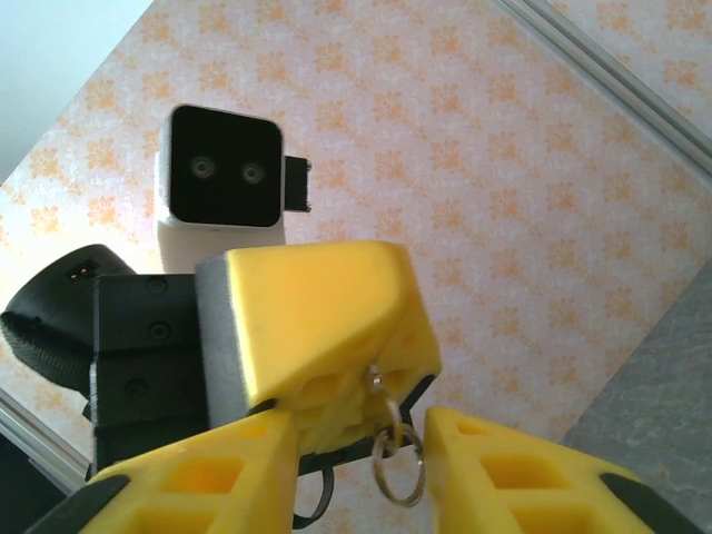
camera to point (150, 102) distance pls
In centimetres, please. Depth: 71.2 centimetres.
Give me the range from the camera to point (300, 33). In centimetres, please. 70.9 centimetres.
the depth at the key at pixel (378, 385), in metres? The depth is 0.095 metres.
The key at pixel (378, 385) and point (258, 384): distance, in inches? 1.1 inches or so.
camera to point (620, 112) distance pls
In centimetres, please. Looks like 70.3 centimetres.
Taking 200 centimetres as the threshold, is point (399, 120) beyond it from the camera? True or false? false
